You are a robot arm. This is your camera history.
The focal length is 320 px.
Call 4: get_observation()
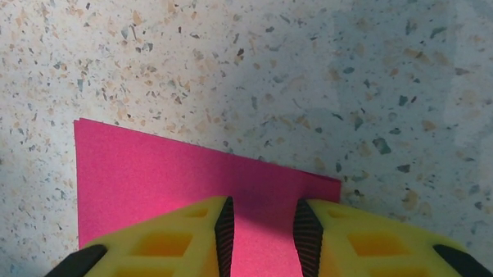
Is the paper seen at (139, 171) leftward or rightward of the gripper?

Left

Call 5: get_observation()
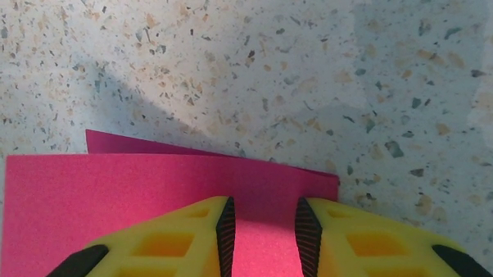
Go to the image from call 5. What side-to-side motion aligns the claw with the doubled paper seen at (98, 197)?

Left: 62 mm

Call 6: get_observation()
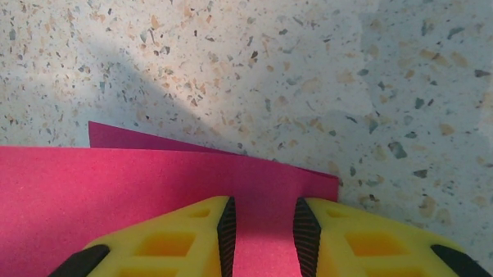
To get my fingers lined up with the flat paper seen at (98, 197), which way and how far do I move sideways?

Left: 62 mm

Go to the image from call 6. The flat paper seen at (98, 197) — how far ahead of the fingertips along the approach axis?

20 mm

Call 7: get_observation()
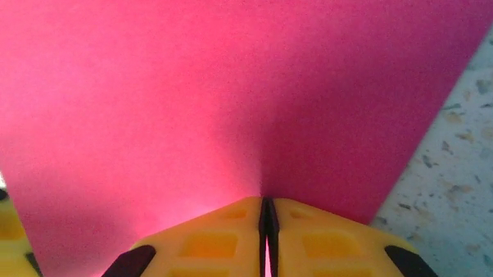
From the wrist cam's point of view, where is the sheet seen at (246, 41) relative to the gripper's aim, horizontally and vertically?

Left: 5 mm; up: 51 mm

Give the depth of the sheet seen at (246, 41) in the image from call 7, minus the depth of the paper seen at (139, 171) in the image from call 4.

-37 mm

